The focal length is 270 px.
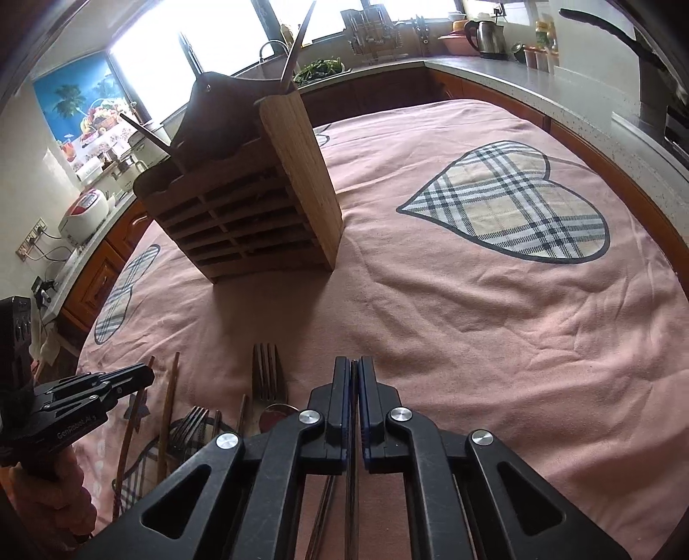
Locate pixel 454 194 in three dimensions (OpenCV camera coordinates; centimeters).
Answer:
(9.8, -9.5, 22.3)

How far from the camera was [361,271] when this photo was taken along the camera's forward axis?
7.92 inches

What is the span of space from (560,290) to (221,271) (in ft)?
0.928

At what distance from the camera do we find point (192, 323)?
0.738 ft

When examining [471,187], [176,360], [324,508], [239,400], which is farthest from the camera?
[471,187]

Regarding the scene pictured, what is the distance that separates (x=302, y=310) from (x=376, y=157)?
9.40 inches

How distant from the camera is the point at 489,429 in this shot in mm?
105

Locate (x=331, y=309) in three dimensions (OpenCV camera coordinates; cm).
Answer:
(-1.3, 1.0, 18.6)

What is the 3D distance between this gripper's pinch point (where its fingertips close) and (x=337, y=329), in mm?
49

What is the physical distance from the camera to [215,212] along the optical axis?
0.175 m

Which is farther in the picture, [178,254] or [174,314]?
[178,254]

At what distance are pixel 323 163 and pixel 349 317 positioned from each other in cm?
12.5

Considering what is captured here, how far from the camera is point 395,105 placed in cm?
101.0

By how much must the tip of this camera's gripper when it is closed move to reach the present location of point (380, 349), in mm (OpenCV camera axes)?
(17, -4, 26)

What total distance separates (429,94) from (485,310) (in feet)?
4.159

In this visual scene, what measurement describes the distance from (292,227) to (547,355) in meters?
0.185

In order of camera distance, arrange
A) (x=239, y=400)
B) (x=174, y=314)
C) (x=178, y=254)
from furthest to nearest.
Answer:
(x=178, y=254) > (x=174, y=314) > (x=239, y=400)

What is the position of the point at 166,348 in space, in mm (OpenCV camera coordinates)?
(-182, 52, 214)

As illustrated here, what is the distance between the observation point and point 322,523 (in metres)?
0.102

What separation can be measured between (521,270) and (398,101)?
1232mm

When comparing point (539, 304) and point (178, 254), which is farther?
point (178, 254)

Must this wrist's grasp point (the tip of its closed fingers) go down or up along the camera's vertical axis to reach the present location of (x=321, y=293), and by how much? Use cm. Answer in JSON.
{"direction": "up", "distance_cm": 3.8}

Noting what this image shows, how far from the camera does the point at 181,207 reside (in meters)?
0.173

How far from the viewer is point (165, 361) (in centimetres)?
20.4

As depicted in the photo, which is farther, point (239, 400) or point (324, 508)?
point (239, 400)

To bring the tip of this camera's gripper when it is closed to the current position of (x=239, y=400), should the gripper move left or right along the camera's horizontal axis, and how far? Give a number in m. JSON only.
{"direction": "left", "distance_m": 0.077}

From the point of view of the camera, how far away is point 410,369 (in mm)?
141
